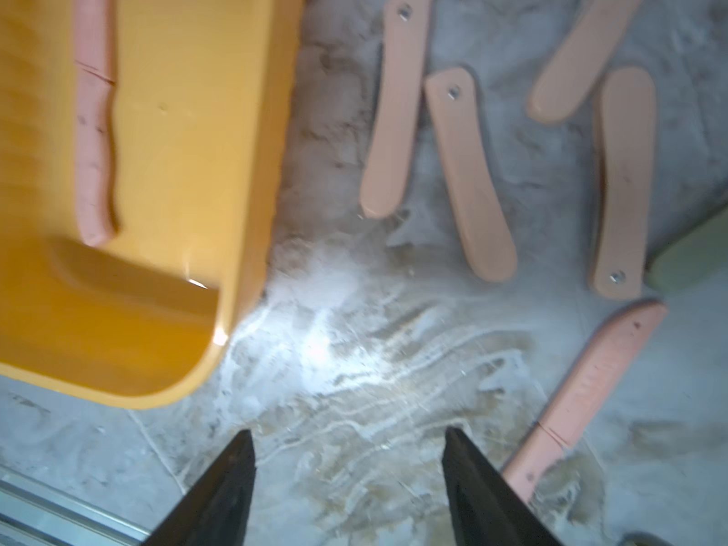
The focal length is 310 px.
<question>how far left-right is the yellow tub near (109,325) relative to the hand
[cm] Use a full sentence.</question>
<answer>The side-to-side move that centers the gripper on the yellow tub near (109,325) is 12.9 centimetres left.</answer>
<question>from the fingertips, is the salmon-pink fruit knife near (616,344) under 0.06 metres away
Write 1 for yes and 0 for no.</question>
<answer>0</answer>
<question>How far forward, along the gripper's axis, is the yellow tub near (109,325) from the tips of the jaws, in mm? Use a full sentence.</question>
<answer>The fingertips would draw level with the yellow tub near (109,325) after a forward move of 70 millimetres.</answer>
